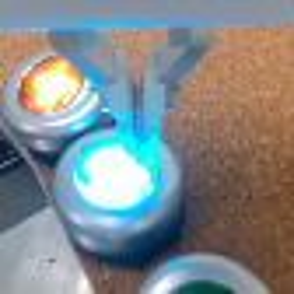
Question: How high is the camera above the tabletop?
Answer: 7.8 inches

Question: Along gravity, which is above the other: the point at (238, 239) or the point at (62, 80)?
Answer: the point at (62, 80)

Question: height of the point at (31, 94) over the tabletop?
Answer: 1.7 inches

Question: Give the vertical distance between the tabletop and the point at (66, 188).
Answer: 1.6 inches

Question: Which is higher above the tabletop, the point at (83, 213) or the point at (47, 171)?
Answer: the point at (83, 213)

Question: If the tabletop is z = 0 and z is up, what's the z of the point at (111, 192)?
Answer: 2.0 inches

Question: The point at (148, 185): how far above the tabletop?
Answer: 1.9 inches

